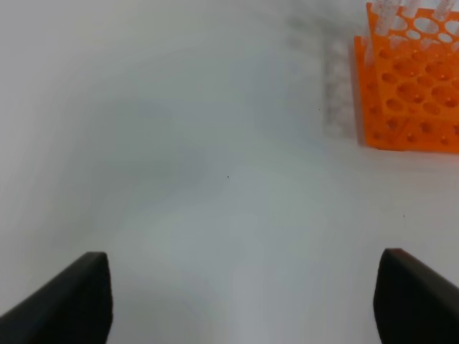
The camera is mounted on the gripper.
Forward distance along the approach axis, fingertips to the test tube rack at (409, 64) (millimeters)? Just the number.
392
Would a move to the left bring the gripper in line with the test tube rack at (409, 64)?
nope
